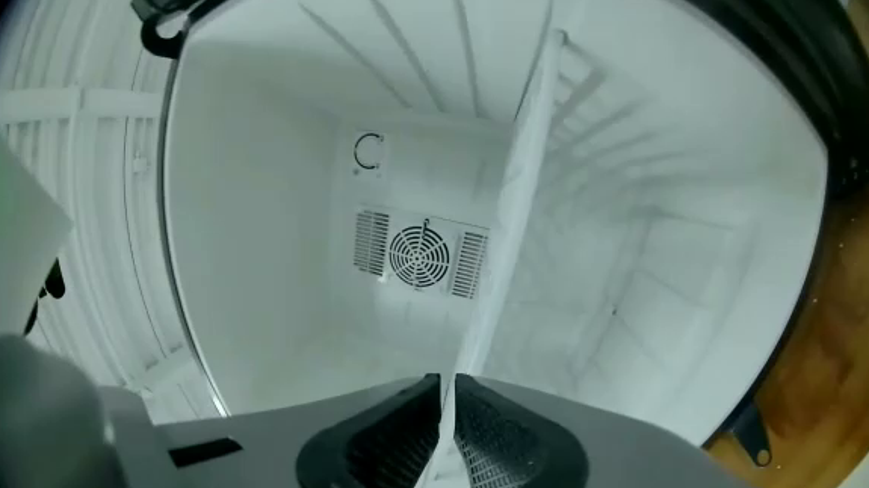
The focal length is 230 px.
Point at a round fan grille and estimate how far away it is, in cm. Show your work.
Position in the image: (417, 251)
Edge pixels: (389, 256), (448, 256)
Apparent size = 448 − 389 = 59 px
Real size ≈ 8.0 cm
Distance = focal length × real size ÷ apparent size = 230 × 8.0 ÷ 59 = 31.2 cm
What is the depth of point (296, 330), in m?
0.28
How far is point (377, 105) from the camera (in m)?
0.21
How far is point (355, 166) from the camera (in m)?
0.27
